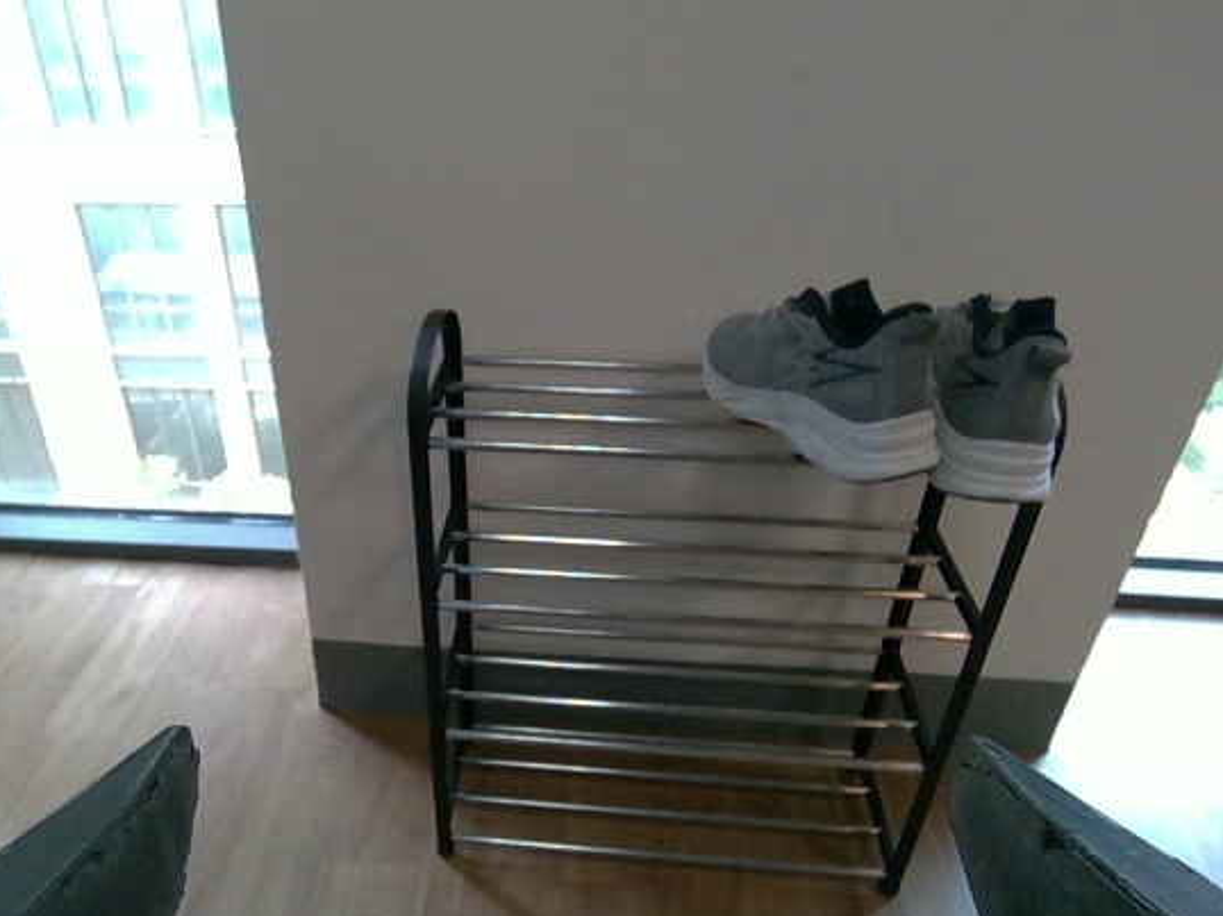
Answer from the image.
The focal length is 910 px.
- Could you tell me whether the grey sneaker located at (830, 373) would fit into a gap 380 millimetres wide? (yes/no)
= Yes.
- Say the depth of the outer sneaker located at (996, 357). Use mm.
= 563
- Say how far the grey sneaker located at (830, 373) is from the outer sneaker located at (996, 357). Use mm.
= 101
